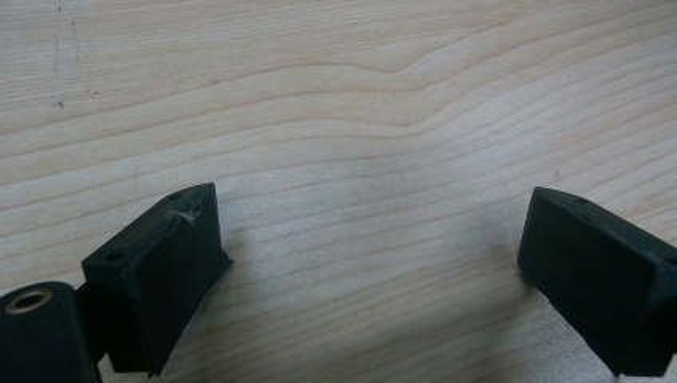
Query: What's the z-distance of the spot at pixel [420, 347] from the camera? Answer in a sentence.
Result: Looking through the camera, the spot at pixel [420, 347] is about 8.9 cm away.
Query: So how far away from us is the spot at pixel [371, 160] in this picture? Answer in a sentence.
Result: The spot at pixel [371, 160] appears at a camera distance of 11.4 cm.
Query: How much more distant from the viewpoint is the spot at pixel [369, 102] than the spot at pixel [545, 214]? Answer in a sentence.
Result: With the spot at pixel [545, 214] set to zero depth, the spot at pixel [369, 102] sits at 4.8 cm.
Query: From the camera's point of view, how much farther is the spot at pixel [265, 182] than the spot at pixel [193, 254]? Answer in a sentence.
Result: With the spot at pixel [193, 254] set to zero depth, the spot at pixel [265, 182] sits at 3.3 cm.
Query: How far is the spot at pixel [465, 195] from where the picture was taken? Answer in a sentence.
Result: Seen from the camera, the spot at pixel [465, 195] lies at a depth of 10.8 cm.
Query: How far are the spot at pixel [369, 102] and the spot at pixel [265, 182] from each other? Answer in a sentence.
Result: Taking depth into account, the spot at pixel [369, 102] and the spot at pixel [265, 182] are 4.7 cm apart.
